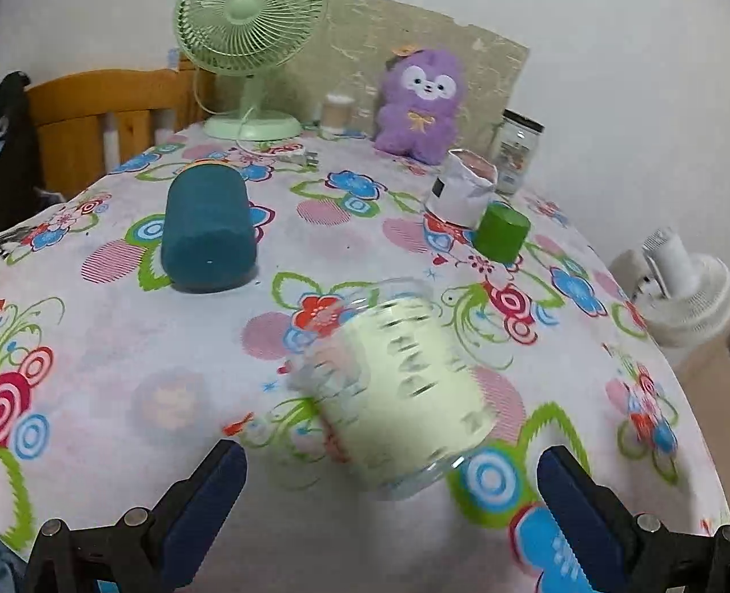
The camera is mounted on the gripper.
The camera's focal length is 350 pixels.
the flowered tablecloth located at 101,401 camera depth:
141 millimeters.
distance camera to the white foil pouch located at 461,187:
352 millimeters.
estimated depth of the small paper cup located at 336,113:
573 millimeters.
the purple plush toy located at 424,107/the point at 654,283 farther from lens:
The point at 654,283.
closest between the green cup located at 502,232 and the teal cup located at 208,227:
The teal cup.
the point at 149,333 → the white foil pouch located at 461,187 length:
317 millimeters.
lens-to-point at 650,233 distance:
687 millimeters.
